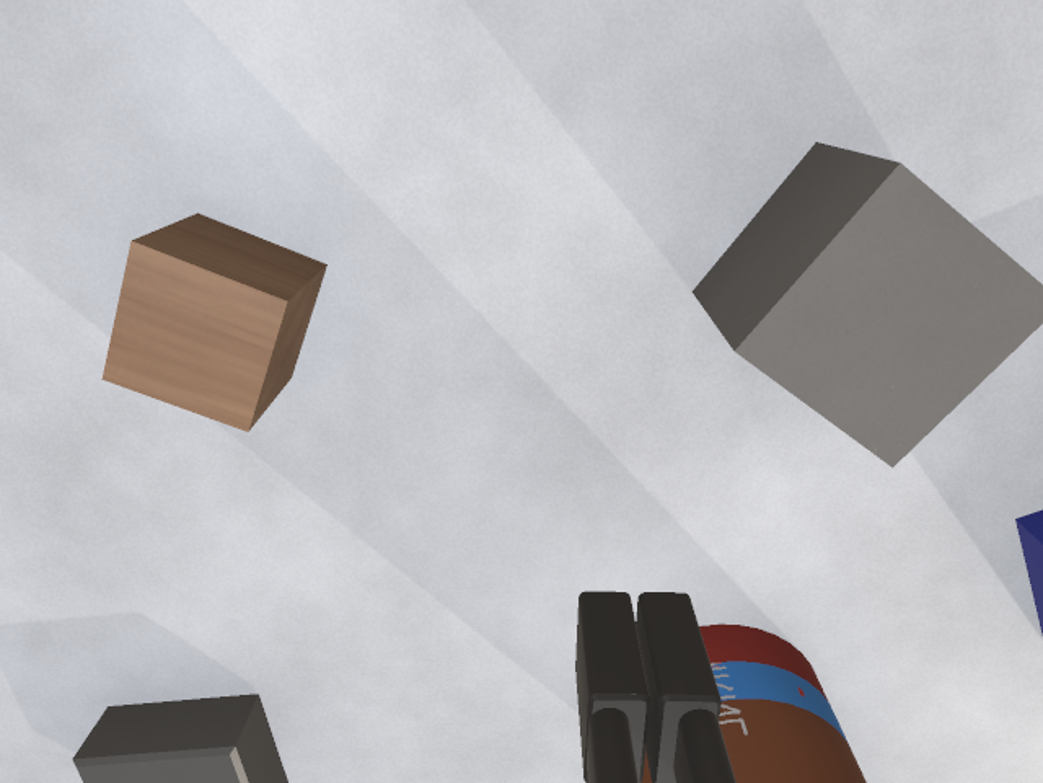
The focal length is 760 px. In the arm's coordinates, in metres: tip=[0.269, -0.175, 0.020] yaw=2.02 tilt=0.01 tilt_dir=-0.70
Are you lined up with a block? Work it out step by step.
Block: pixel (869, 299)
Spot straight below the gripper: (586, 371)
Offset right in the image ~ 0.048 m
Offset up in the image ~ 0.030 m
Image right, in the arm's axes = (cos(yaw), sin(yaw)) = (cos(2.02), sin(2.02)) = (-0.434, 0.901)
Image up, in the arm's axes = (-sin(yaw), cos(yaw)) = (-0.901, -0.434)
Move = offset right * image right + offset up * image up = 0.048 * (-0.434, 0.901) + 0.030 * (-0.901, -0.434) = (-0.048, 0.030) m
Target = tip + move = (0.269, -0.175) + (-0.048, 0.030) = (0.221, -0.145) m
Length of the move = sqrt((-0.048)**2 + 0.030**2) = 0.057 m
Lined up (within 0.02 m)? 0.057 >= 0.02, so no
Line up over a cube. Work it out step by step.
Cube: pixel (211, 318)
Spot straight below the gripper: (586, 371)
Offset right in the image ~ -0.077 m
Offset up in the image ~ 0.023 m
Image right, in the arm's axes = (cos(yaw), sin(yaw)) = (cos(2.02), sin(2.02)) = (-0.434, 0.901)
Image up, in the arm's axes = (-sin(yaw), cos(yaw)) = (-0.901, -0.434)
Move = offset right * image right + offset up * image up = -0.077 * (-0.434, 0.901) + 0.023 * (-0.901, -0.434) = (0.013, -0.079) m
Target = tip + move = (0.269, -0.175) + (0.013, -0.079) = (0.282, -0.254) m
Length of the move = sqrt(0.013**2 + (-0.079)**2) = 0.080 m
Lined up to begin with (within 0.02 m)? 0.080 >= 0.02, so no
